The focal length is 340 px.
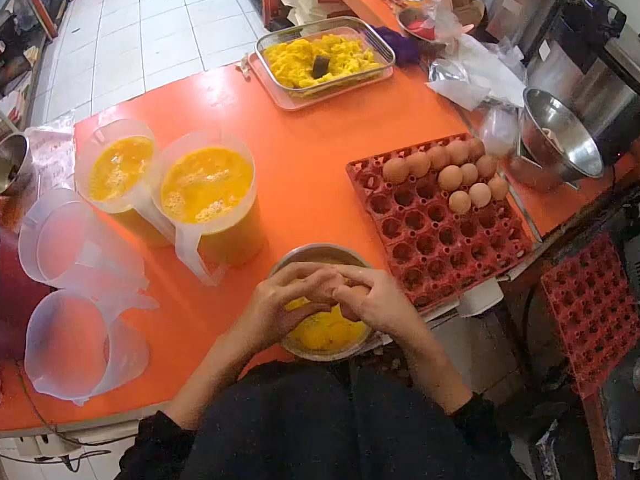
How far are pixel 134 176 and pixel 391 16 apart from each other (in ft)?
3.017

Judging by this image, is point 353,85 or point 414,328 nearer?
point 414,328

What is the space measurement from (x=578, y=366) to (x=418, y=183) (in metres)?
0.529

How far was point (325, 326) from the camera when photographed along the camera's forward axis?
0.518 metres

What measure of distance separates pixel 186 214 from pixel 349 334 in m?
0.301

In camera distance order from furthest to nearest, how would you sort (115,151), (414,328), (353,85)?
(353,85) > (115,151) > (414,328)

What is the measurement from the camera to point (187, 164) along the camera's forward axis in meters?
0.408

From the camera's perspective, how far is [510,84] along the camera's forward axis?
698mm

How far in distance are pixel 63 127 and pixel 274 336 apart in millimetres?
728

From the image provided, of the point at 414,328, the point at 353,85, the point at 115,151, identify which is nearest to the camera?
the point at 414,328

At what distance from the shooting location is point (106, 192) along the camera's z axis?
1.280 feet

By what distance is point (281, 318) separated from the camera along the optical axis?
15.77 inches

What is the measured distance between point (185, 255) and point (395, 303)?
0.249 m

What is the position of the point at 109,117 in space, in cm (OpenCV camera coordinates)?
(-68.7, -38.9, 89.0)

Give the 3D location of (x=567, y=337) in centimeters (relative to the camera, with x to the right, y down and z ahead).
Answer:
(50.2, 20.7, 52.9)

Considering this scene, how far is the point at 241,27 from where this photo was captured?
1.967 m

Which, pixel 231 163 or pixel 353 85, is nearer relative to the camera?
pixel 231 163

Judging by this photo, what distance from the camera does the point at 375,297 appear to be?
395 mm

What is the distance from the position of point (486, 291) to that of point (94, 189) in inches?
26.87

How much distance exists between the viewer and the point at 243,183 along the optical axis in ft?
1.363

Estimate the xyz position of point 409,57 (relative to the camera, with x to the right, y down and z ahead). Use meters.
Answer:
(0.236, -0.468, 0.758)

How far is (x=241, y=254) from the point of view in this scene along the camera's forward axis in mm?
530
